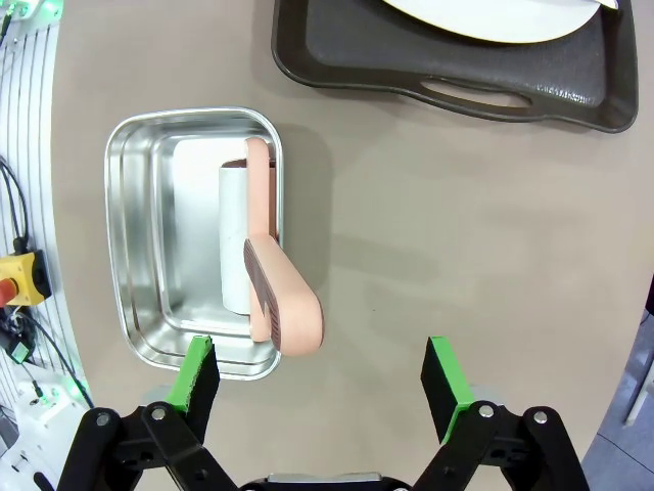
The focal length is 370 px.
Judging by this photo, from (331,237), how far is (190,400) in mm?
193

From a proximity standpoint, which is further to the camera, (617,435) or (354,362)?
(617,435)

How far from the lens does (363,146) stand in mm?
259

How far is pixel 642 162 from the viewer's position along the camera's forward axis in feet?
0.779

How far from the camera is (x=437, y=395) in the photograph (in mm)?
113

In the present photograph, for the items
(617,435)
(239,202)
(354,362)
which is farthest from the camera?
(617,435)

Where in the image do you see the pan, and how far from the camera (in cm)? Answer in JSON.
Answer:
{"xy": [143, 236], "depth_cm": 26.9}

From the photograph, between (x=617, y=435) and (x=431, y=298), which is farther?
(x=617, y=435)

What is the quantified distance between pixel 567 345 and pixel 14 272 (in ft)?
2.343

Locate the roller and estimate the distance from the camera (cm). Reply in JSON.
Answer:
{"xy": [280, 297], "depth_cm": 12.9}

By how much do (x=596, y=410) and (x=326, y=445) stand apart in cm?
29.7

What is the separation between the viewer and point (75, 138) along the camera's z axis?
271 mm

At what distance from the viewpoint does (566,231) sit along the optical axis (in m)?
0.261

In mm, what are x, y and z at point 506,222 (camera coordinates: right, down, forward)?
(137, -23, 264)

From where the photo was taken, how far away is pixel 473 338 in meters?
0.290

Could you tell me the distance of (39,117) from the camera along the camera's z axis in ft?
1.338

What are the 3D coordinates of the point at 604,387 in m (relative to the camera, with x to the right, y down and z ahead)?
(0.291, 0.142, 0.295)

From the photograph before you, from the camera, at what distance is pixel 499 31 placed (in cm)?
20.7
